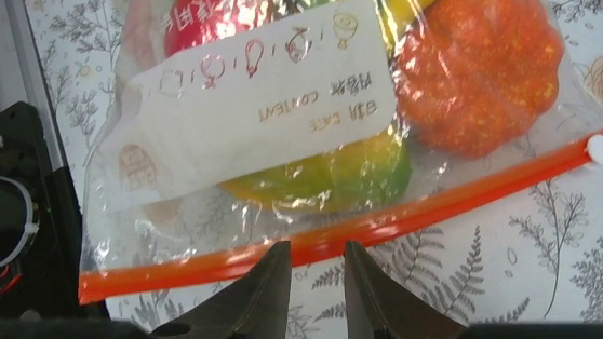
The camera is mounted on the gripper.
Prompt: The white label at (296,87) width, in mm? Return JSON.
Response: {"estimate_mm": 51}

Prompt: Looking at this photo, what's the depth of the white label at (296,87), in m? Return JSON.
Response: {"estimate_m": 0.161}

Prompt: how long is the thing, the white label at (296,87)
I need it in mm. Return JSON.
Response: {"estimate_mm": 125}

